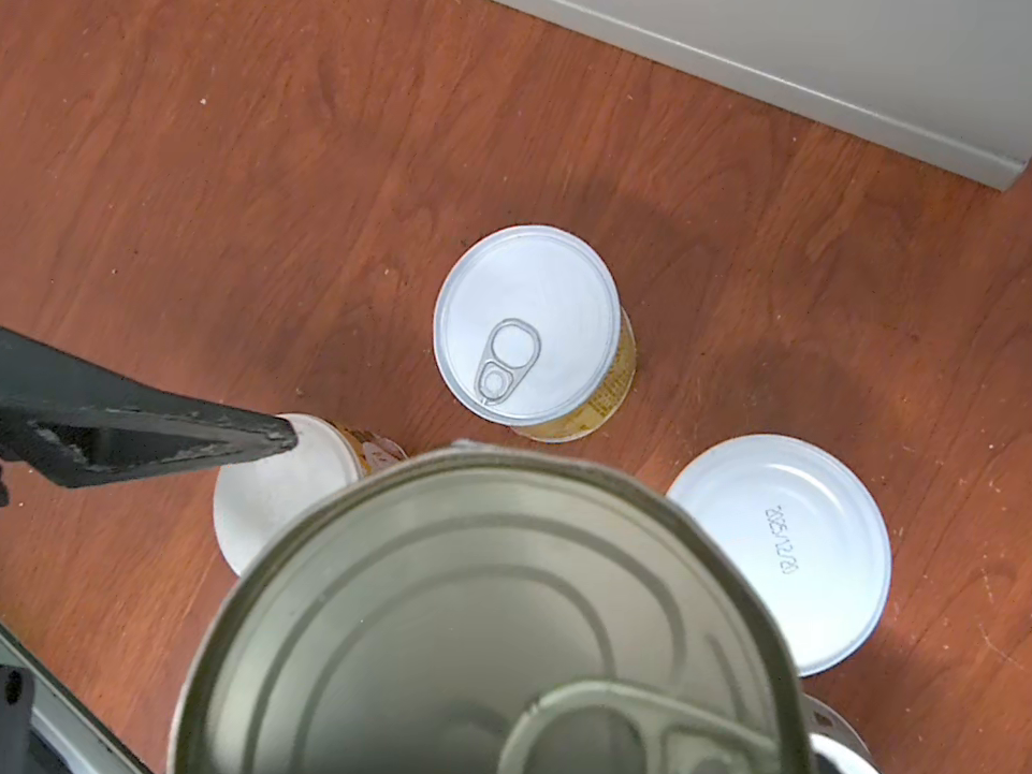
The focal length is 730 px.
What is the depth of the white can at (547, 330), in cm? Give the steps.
True size ≈ 7.4 cm
Edge pixels: (442, 372), (620, 303)
Apparent size = √((620 − 442)² + (372 − 303)²) = 191 px
Depth = focal length × true size / apparent size = 730 × 7.4 / 191 = 28.3 cm
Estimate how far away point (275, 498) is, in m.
0.287
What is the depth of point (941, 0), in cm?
22.7
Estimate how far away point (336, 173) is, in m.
0.392
